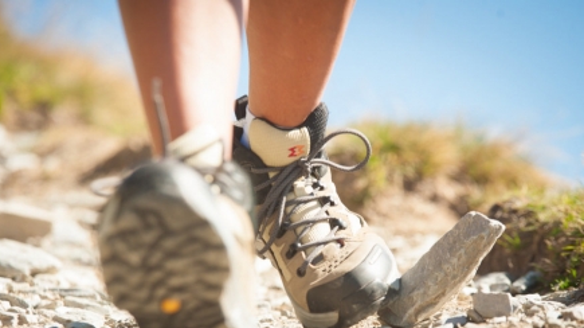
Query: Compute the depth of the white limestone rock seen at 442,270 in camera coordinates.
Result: 80.5 centimeters.
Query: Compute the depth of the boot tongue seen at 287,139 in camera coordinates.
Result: 79.6 centimeters.
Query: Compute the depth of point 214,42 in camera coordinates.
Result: 66.9 centimeters.
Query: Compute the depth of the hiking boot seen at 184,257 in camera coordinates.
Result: 59.7 centimeters.
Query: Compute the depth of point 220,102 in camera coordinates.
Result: 66.7 centimeters.
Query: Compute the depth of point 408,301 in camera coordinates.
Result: 80.6 centimeters.
